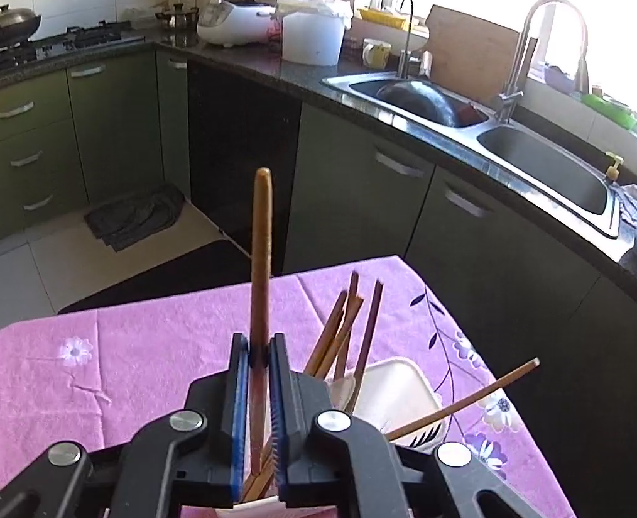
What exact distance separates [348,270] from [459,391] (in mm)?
226

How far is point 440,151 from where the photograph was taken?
73.3 cm

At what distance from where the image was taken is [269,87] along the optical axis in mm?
1011

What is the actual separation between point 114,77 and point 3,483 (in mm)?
1547

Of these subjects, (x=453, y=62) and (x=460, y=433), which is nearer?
(x=460, y=433)

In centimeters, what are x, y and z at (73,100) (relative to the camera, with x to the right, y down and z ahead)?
(-95.7, -64.3, 122.6)

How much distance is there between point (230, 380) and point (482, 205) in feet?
2.384

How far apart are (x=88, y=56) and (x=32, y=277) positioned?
94.6 cm

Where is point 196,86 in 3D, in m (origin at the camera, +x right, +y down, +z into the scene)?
(-0.426, -0.633, 1.260)

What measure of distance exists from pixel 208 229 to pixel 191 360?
53.61 inches

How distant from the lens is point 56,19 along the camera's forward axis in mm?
1309

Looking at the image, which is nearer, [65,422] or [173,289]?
[65,422]

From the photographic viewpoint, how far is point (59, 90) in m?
1.150

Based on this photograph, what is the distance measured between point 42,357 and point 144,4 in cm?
205.8

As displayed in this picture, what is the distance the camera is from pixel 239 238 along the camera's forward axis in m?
1.503

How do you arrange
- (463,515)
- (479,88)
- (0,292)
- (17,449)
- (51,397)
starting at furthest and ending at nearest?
(0,292)
(479,88)
(51,397)
(17,449)
(463,515)

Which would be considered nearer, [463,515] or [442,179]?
[463,515]

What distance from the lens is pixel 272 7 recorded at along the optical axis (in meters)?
1.214

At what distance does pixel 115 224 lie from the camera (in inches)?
63.25

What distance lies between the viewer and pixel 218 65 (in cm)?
111.0

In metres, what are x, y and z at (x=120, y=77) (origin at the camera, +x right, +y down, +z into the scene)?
(-0.796, -0.763, 1.321)

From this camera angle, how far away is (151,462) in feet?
0.206

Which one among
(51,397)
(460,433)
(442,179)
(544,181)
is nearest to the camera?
(51,397)
